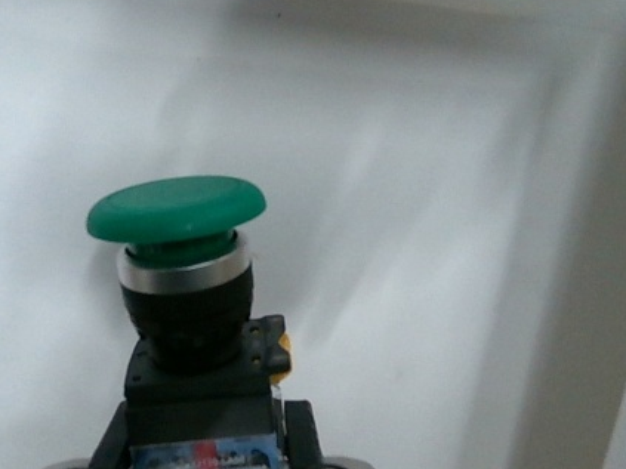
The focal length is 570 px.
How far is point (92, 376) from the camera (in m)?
0.190
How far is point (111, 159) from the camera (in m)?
0.171
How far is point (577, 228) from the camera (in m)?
0.212
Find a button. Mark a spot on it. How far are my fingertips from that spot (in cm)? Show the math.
Where the fingertips would meet: at (214, 431), depth: about 16.4 cm
Button: at (175, 215), depth: about 11.3 cm
Ahead = object depth - fingertip depth = 11.3 - 16.4 = -5.1 cm
Right of the fingertips: about -0.4 cm
Down from the fingertips: about -6.1 cm
Total distance = sqrt(ahead^2 + right^2 + down^2) = sqrt((-5.1)^2 + (-0.4)^2 + (-6.1)^2) = 8.0 cm
